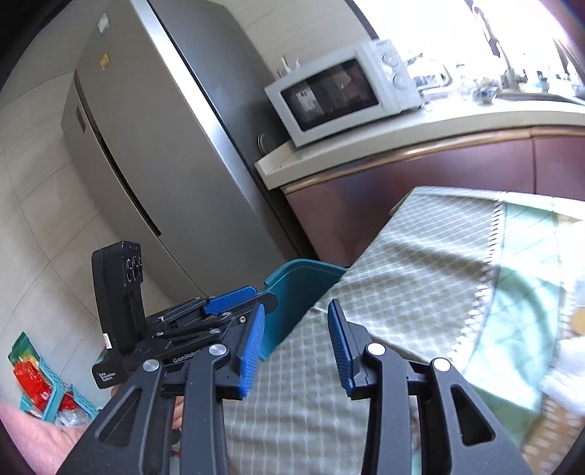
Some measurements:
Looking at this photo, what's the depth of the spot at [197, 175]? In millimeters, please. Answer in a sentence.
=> From the lens, the spot at [197, 175] is about 563 mm away.
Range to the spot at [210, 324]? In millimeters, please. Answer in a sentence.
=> The spot at [210, 324] sits 144 mm from the camera.
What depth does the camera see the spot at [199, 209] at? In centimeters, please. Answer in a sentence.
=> Seen from the camera, the spot at [199, 209] lies at a depth of 64.1 cm.
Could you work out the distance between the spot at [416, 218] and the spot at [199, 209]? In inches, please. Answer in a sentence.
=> From the spot at [416, 218] to the spot at [199, 209] it is 23.5 in.
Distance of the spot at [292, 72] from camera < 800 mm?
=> yes
